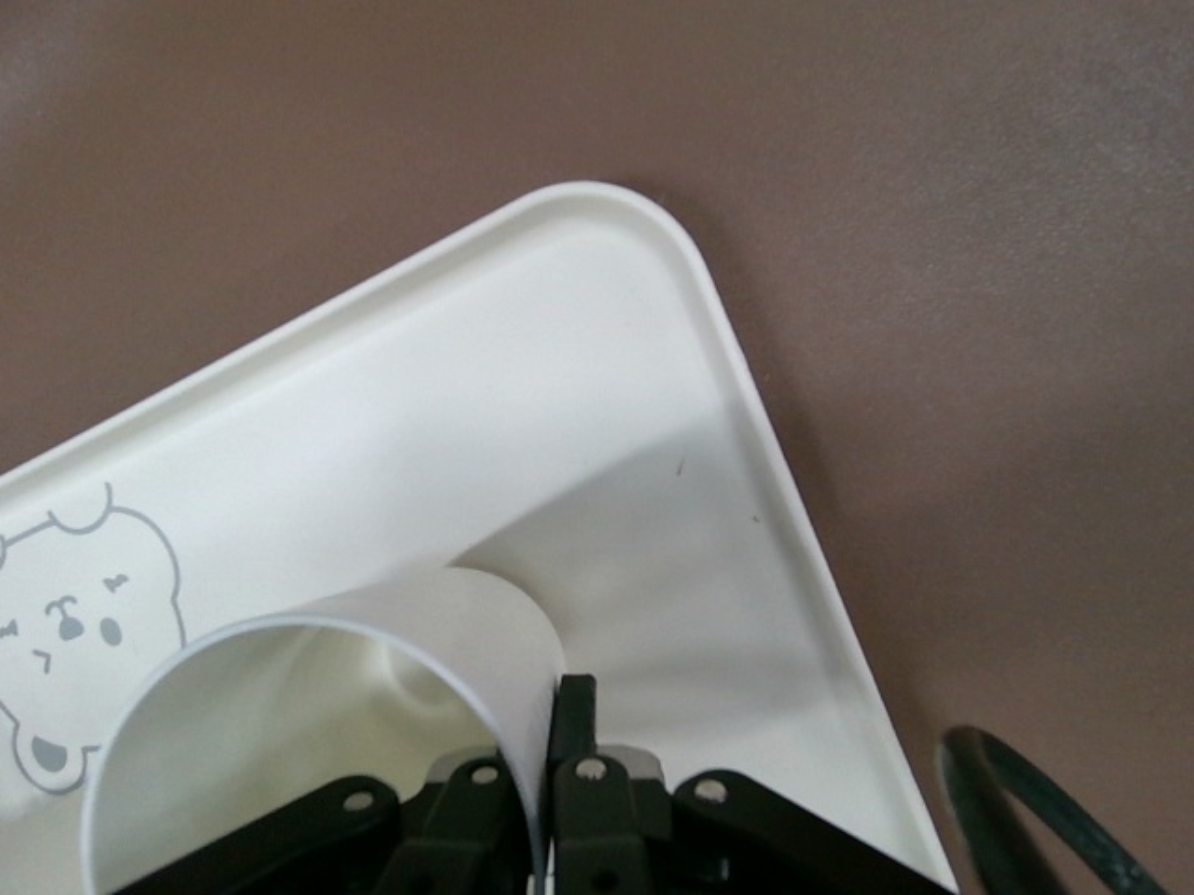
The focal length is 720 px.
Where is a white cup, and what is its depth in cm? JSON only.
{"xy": [383, 679], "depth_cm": 20.3}
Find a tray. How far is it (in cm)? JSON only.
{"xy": [525, 405], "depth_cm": 19.1}
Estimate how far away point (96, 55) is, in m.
0.21
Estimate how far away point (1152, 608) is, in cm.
16.5
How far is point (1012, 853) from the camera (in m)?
0.07
